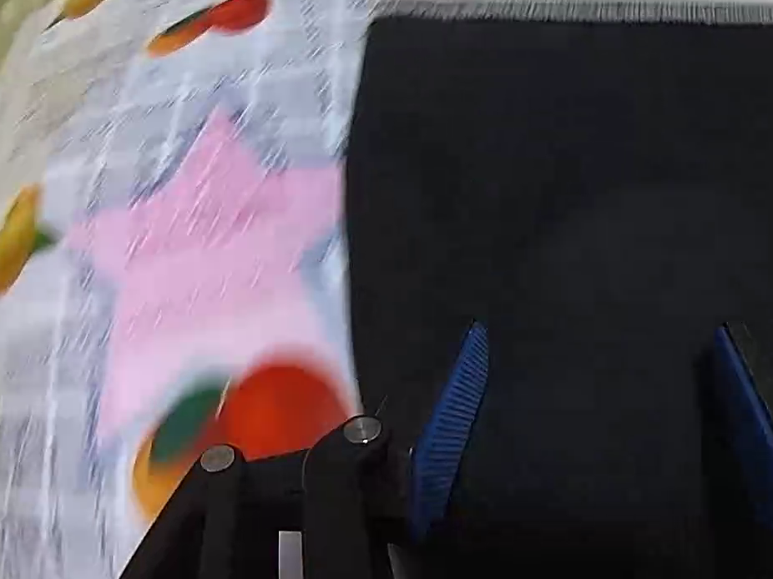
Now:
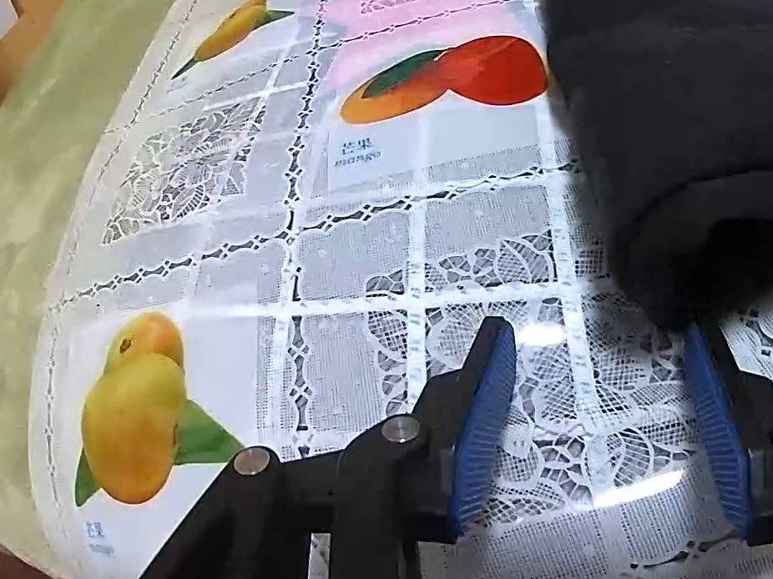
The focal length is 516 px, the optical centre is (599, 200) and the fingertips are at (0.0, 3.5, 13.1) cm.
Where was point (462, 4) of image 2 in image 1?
[243, 265]
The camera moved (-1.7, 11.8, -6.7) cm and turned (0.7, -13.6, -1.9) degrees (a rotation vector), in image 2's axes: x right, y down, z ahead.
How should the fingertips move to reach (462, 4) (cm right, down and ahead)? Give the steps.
Same point in image 1: (243, 265)
Lens distortion: too large to triangulate
Depth by eye: about 23.8 cm
Right of the camera: about -6.9 cm
Down from the camera: about -9.8 cm
Offset = (right, down, depth) - fingertips = (-6.9, -9.8, 23.8) - (0.0, 3.5, 13.1) = (-6.9, -13.3, 10.7) cm
Between the fingers? no
